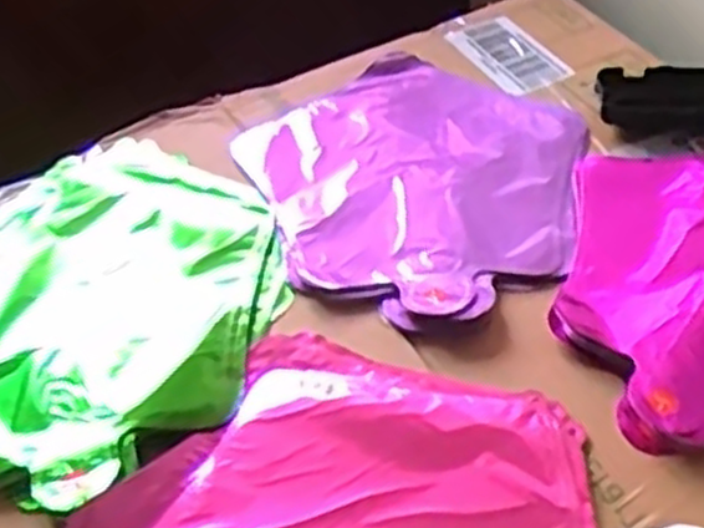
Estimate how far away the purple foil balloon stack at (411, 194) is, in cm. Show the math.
Edge pixels: (230, 144), (589, 144)
Actual size ≈ 24.3 cm
Size in the image = 589 - 230 = 359 px
Focal length ≈ 950 px
Depth = focal length × actual size / size in the image = 950 × 24.3 / 359 = 64.3 cm
